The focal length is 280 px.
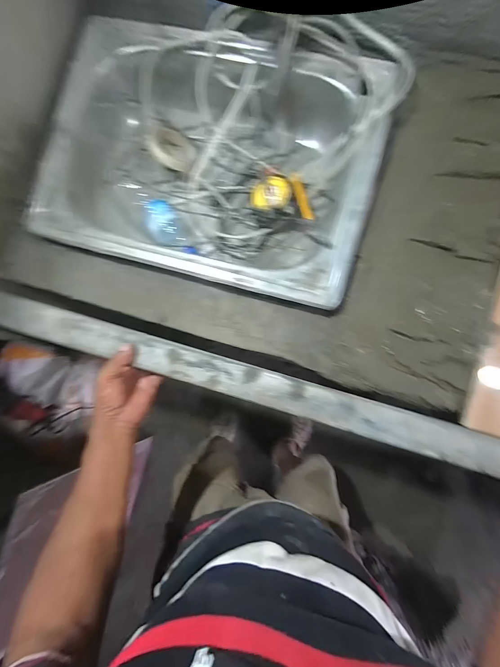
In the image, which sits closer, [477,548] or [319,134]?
[319,134]

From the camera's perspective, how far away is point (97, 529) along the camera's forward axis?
1.113 ft

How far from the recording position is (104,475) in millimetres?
368

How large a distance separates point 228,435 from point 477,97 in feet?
4.32

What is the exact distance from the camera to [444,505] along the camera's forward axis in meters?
1.12

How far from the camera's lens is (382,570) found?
4.100ft

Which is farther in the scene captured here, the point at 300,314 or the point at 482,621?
the point at 482,621

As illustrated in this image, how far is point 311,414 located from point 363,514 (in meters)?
1.15

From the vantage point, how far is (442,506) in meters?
1.13

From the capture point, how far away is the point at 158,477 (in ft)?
4.50

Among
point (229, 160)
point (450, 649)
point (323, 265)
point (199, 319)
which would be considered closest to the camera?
point (323, 265)

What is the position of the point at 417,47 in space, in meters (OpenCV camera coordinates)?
(0.266, -0.454, 0.442)

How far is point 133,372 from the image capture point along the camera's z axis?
44.4cm

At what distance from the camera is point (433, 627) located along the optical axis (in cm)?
120.6

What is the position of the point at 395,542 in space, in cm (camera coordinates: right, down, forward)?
(60.9, 87.4, 116.1)

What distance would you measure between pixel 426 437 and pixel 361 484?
1030mm

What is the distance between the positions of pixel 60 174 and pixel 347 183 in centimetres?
48.4

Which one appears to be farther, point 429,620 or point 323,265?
point 429,620

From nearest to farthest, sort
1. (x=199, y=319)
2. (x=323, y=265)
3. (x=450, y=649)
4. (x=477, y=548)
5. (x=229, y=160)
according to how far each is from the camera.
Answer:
(x=323, y=265) → (x=199, y=319) → (x=229, y=160) → (x=477, y=548) → (x=450, y=649)

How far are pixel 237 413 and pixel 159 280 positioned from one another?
39.01 inches

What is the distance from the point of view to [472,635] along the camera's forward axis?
43.89 inches

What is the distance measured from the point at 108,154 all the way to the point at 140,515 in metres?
1.48

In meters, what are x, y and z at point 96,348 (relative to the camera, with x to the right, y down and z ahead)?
(-0.240, 0.024, 0.435)
